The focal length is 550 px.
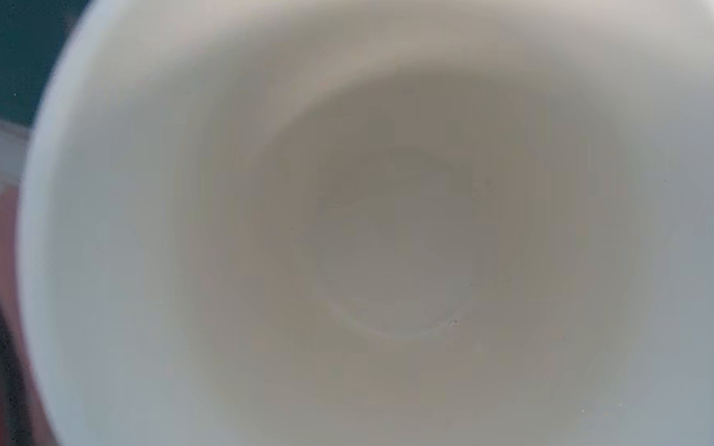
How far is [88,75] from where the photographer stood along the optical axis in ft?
0.197

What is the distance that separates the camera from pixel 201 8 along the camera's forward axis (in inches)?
2.53

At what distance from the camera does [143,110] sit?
0.067m

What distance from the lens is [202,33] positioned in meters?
0.066

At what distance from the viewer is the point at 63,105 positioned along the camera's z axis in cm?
6.0

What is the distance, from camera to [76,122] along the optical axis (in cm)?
6.1

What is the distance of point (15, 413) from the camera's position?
0.218 ft

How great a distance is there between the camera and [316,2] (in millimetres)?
70
